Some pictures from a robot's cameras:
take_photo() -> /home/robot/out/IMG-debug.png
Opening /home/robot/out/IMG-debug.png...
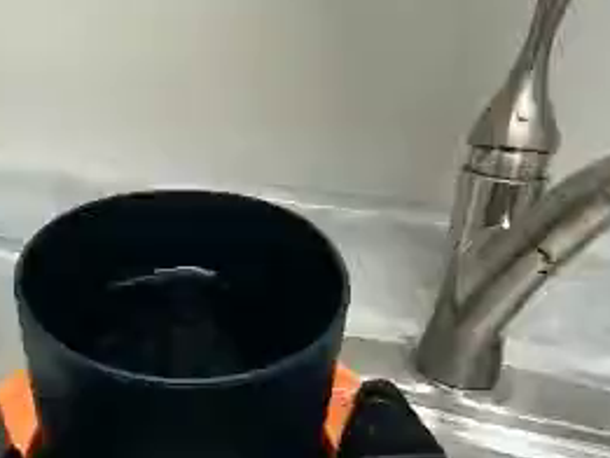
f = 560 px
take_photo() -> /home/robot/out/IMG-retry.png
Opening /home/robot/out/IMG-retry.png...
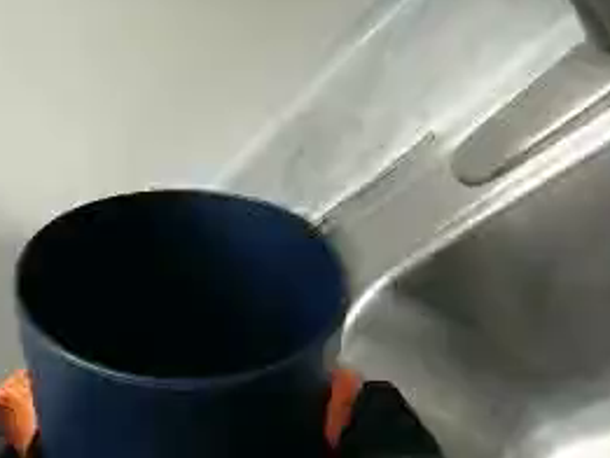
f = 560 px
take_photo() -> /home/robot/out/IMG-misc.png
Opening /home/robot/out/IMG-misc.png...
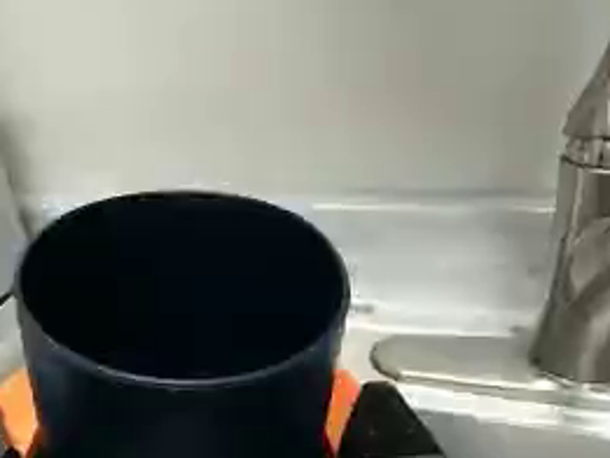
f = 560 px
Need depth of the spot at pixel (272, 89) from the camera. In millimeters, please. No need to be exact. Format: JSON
{"answer_mm": 493}
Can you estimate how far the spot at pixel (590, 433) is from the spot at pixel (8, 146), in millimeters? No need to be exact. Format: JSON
{"answer_mm": 573}
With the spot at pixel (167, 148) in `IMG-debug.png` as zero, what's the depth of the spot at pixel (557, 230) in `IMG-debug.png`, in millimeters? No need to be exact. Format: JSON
{"answer_mm": -210}
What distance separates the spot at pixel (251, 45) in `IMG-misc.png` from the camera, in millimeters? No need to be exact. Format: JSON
{"answer_mm": 481}
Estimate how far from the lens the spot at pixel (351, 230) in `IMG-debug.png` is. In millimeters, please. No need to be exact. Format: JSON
{"answer_mm": 488}
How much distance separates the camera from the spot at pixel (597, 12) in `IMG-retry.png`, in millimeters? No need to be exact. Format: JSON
{"answer_mm": 345}
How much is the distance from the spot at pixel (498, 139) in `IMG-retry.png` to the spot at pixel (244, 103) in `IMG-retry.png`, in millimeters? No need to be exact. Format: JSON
{"answer_mm": 207}
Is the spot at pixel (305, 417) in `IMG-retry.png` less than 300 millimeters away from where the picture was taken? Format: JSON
{"answer": true}
